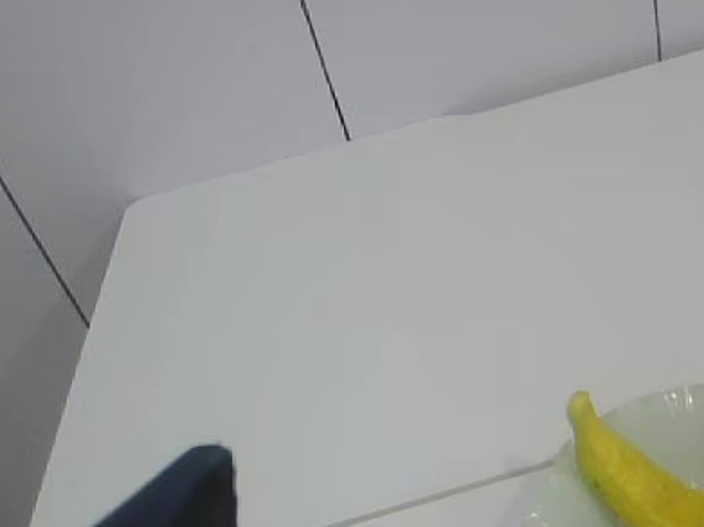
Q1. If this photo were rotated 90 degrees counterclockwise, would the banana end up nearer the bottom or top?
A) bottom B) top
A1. B

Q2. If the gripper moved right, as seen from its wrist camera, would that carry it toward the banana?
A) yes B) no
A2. A

